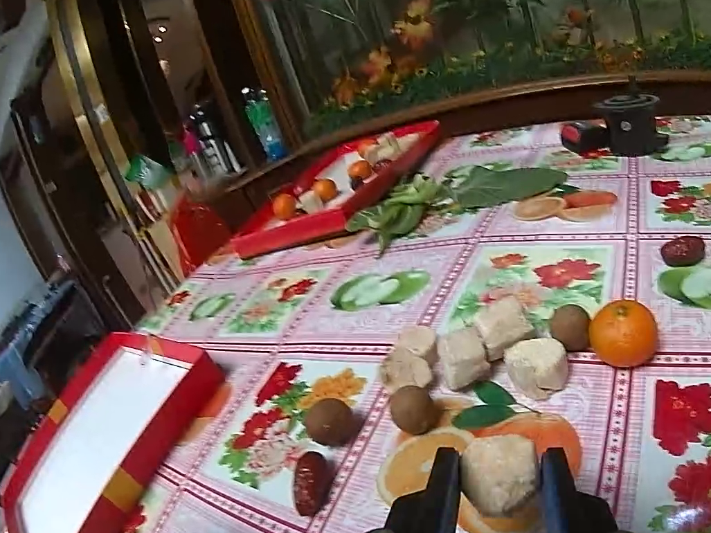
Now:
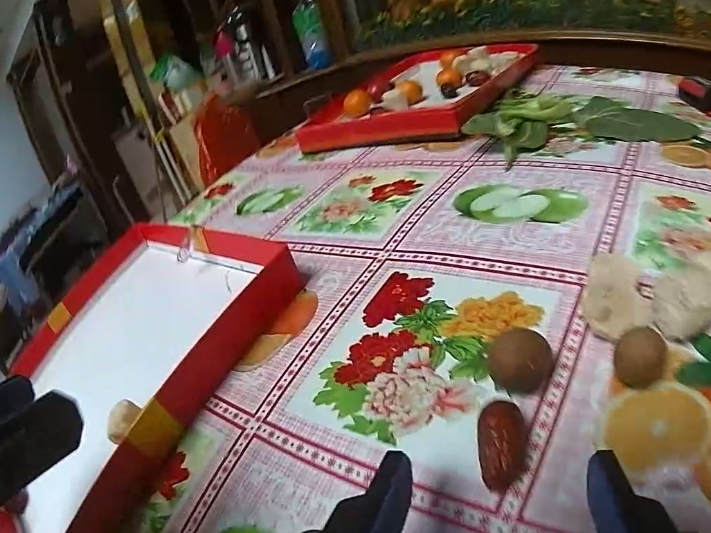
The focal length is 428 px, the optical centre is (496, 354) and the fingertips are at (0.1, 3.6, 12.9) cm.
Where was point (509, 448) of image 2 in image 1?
[310, 488]
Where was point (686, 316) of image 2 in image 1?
[453, 370]
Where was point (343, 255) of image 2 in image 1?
[251, 351]
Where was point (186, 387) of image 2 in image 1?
[142, 460]
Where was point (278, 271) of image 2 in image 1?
[200, 371]
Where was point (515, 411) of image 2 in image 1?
[321, 460]
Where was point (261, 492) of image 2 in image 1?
[184, 526]
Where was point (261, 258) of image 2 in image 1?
[192, 361]
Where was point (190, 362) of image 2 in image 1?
[142, 442]
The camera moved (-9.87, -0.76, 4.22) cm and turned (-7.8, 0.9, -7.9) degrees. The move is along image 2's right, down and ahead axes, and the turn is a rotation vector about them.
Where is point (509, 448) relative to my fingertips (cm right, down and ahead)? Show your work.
In image 1: (310, 488)
Lens distortion: too large to triangulate
Estimated depth ~ 13.8 cm
Right of the camera = (x - centre x) * depth / focal length = (509 - 496) * 13.8 / 428 = 0.4 cm
Down from the camera = (y - centre y) * depth / focal length = (448 - 354) * 13.8 / 428 = 3.0 cm
Offset = (right, down, depth) - fingertips = (0.4, 3.0, 13.8) - (0.1, 3.6, 12.9) = (0.3, -0.6, 0.9) cm
If I closed now, would that point be between the fingertips? maybe
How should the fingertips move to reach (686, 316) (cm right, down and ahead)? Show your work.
In image 1: (453, 370)
Lens distortion: large, but it mostly cancels out here
Corrected for the turn = (453, 370) rotated by (7.8, -0.9, 7.9) degrees = (448, 305)
Parallax in x = 448 - 686 = -238 px
Pixels from centre = 448 - 496 = -48 px
Depth = (focal length * move right - pixels from centre * move ahead) / parallax = (428 * (-9.87) - (-48) * 4.22) / (-238) = (-4224.36 - (-202.56)) / (-238) = -4021.8 / (-238) = 16.9 cm
Right of the camera ~ 8.1 cm
Down from the camera ~ -1.6 cm
Offset = (right, down, depth) - fingertips = (8.1, -1.6, 16.9) - (0.1, 3.6, 12.9) = (8.0, -5.2, 4.0) cm
If I closed now, would that point be between the fingertips? no
